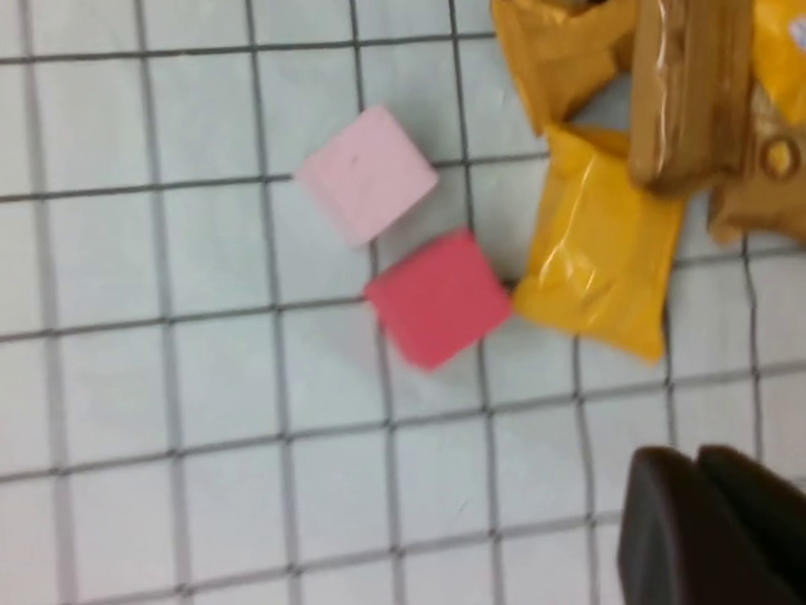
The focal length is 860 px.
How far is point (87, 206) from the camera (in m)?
0.314
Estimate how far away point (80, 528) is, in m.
0.313
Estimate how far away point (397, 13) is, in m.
0.337
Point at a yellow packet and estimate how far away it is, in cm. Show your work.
Pixel: (604, 240)
Edges: (586, 335), (625, 135)
Size in pixels = sqrt((625 - 586)^2 + (335 - 135)^2) = 204 px
Actual size ≈ 7.9 cm
Distance = focal length * actual size / size in pixels = 860 * 7.9 / 204 = 33.3 cm
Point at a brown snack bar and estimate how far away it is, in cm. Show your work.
Pixel: (766, 199)
Edges: (757, 84), (757, 229)
Size in pixels = 229 - 84 = 145 px
Actual size ≈ 5.7 cm
Distance = focal length * actual size / size in pixels = 860 * 5.7 / 145 = 33.8 cm
